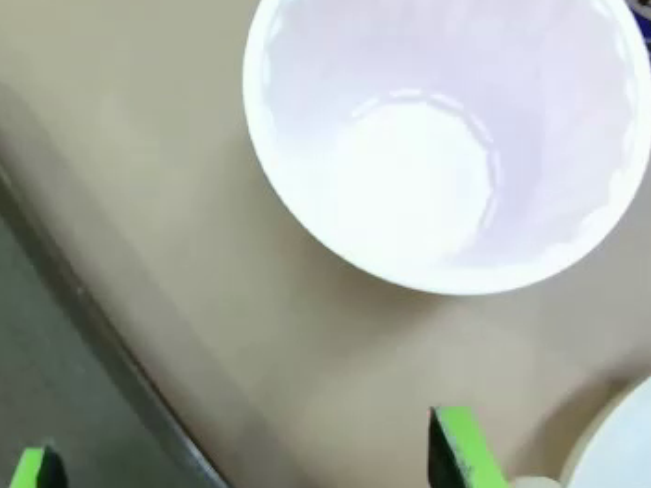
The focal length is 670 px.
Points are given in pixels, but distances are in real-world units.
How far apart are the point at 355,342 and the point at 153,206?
88 mm

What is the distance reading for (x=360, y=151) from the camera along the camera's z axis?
24.0cm

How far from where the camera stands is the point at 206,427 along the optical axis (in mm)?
231

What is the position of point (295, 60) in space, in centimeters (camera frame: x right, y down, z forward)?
(-0.8, -5.6, 20.2)

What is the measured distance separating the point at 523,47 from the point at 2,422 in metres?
0.23

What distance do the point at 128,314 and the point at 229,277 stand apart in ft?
0.13

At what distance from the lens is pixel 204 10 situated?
0.815 feet

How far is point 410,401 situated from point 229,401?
0.07 metres

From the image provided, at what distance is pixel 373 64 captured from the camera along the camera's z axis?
229 mm

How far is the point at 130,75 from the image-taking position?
0.24 m

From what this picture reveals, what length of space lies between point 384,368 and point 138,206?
0.11m

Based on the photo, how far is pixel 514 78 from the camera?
22.4 cm

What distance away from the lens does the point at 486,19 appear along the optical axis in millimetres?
216

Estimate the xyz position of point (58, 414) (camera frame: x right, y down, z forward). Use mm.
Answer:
(-93, 63, 222)

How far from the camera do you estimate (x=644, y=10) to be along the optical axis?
208 mm

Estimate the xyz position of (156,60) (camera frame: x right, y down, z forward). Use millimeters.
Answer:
(-63, -70, 244)

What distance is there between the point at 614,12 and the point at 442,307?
0.12 metres

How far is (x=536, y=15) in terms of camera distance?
0.676 feet
